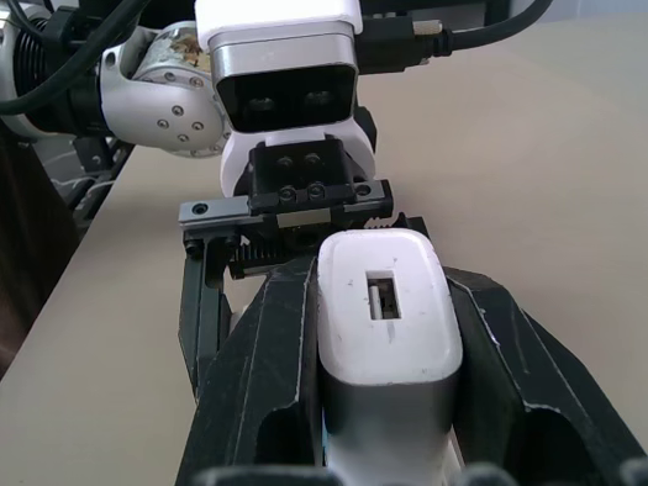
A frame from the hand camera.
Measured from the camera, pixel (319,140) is 182 mm away.
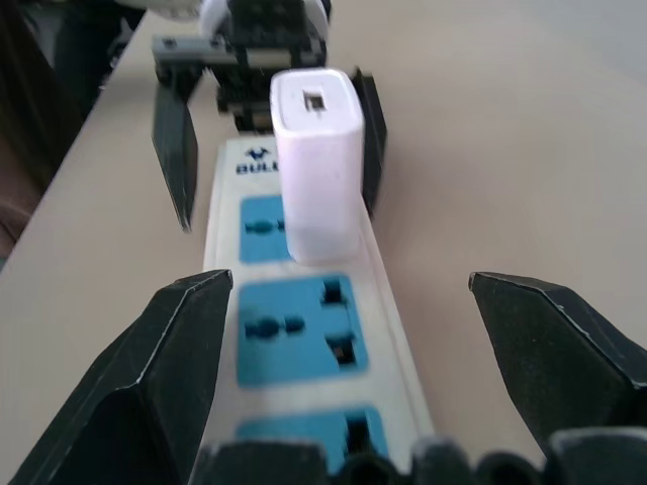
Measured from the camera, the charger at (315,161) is 107 mm away.
